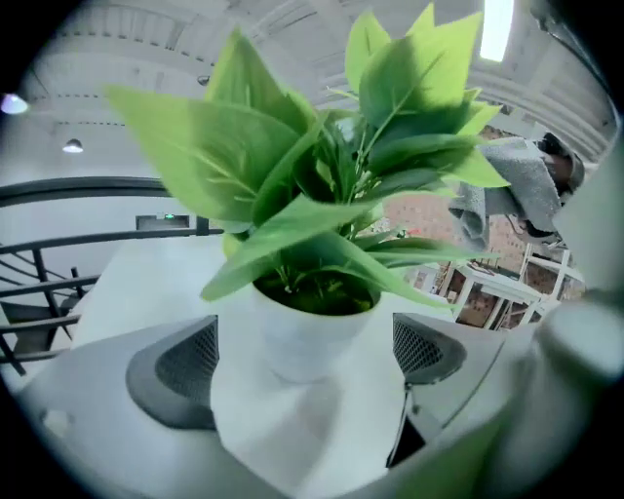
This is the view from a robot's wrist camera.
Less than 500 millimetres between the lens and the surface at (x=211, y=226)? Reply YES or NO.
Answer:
NO
